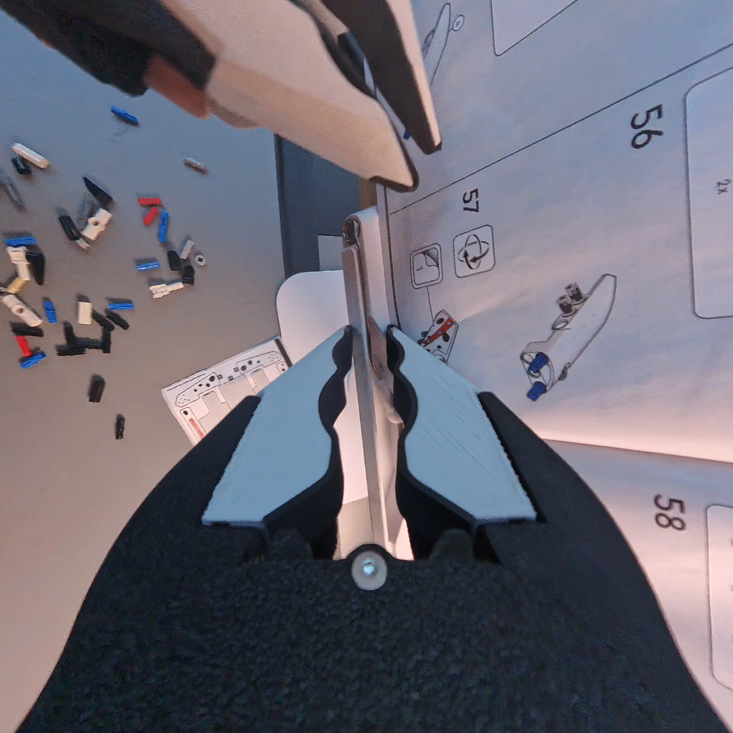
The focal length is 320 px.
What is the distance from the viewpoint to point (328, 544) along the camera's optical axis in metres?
0.319

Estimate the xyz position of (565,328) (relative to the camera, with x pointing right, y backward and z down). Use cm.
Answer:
(6.3, -10.1, -1.2)

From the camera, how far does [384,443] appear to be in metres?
0.156

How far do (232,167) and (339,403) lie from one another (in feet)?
0.910

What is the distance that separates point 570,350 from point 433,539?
2.83 inches

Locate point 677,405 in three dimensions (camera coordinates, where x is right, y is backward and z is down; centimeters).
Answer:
(8.3, -8.5, 1.0)

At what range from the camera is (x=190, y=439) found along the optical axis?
28.0 centimetres

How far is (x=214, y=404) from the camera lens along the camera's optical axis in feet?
0.926

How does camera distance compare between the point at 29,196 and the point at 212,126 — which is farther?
the point at 212,126

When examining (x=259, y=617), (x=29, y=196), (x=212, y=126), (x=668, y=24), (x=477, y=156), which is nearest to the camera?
(x=259, y=617)

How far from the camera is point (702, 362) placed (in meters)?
0.080

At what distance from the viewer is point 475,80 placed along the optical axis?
0.109 meters

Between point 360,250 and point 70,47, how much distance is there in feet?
0.322

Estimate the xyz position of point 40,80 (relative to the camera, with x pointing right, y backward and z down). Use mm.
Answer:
(-238, -239, -210)

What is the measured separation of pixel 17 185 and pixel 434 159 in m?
0.306

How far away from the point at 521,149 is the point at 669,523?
120mm

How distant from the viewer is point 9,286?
0.772 ft

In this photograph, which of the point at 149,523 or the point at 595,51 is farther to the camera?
the point at 595,51

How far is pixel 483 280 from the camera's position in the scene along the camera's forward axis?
0.117 metres

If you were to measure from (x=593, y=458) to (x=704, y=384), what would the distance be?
35 millimetres

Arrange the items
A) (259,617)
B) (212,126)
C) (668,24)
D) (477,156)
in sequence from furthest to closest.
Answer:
(212,126)
(477,156)
(668,24)
(259,617)

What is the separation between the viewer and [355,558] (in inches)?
2.13

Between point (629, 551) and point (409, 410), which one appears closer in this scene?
point (629, 551)
